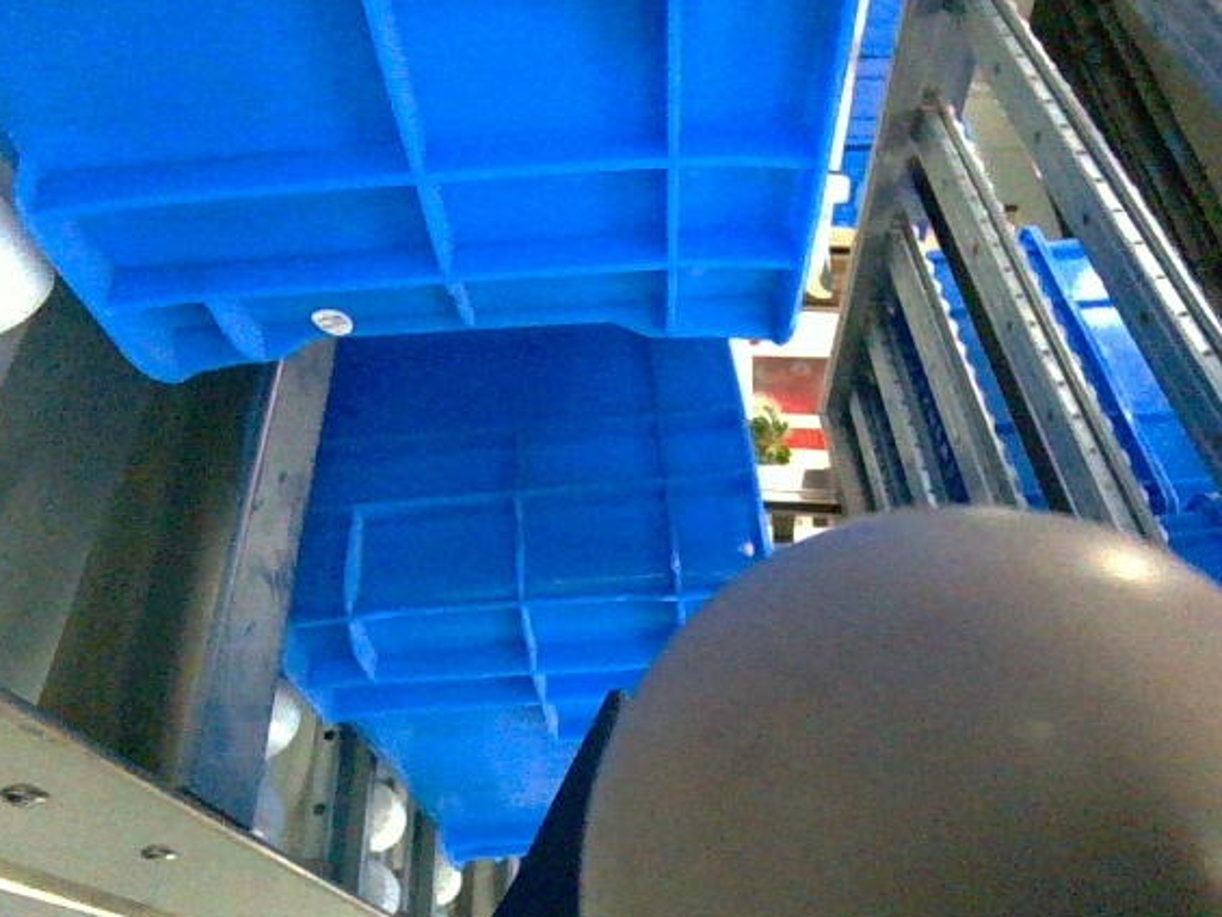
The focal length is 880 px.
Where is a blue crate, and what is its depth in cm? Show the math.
Location: (249, 152)
Edges: (20, 179), (822, 179)
Size in the image = 822 - 20 = 802 px
Actual size: about 15.6 cm
Distance = focal length * actual size / size in the image = 880 * 15.6 / 802 = 17.1 cm
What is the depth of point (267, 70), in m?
0.153
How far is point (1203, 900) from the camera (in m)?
0.061
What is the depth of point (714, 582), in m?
0.273
